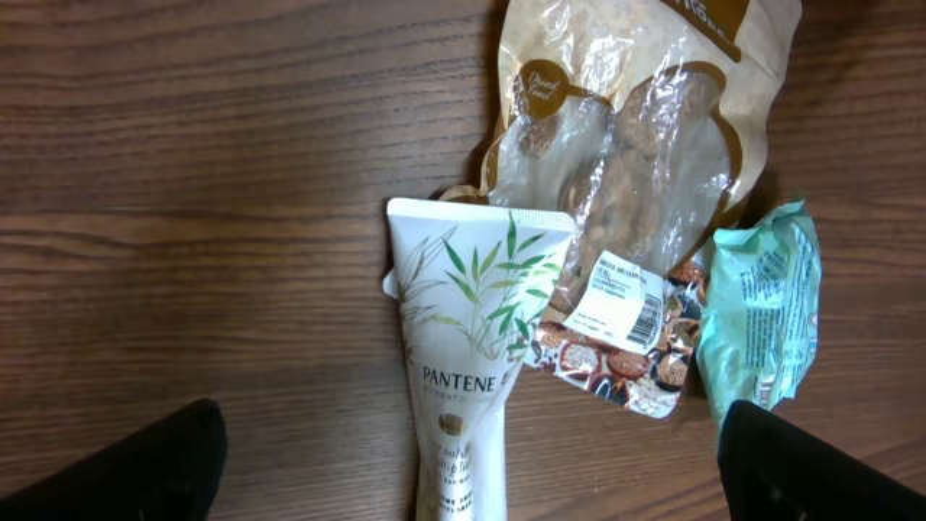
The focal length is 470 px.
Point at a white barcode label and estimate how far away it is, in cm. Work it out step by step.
Pixel: (615, 316)
Edges: (606, 341), (640, 267)
Apparent span = sqrt((640 - 606)^2 + (341 - 267)^2) = 81 px
Physical span ≈ 3.8 cm
Distance = focal length * physical span / apparent span = 470 * 3.8 / 81 = 22.0 cm
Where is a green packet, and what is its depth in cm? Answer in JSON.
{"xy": [757, 349], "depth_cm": 24.1}
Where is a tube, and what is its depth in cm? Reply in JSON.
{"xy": [478, 253], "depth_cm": 19.8}
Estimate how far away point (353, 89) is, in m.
0.203
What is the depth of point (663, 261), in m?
0.224
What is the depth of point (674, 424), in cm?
27.5
